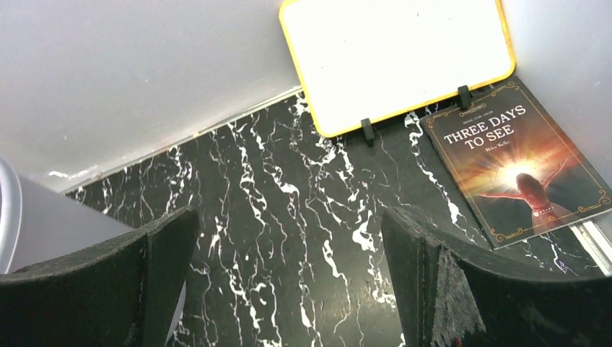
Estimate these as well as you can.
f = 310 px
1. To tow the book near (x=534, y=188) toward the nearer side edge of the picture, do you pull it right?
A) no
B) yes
B
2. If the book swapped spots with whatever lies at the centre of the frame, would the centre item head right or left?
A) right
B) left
A
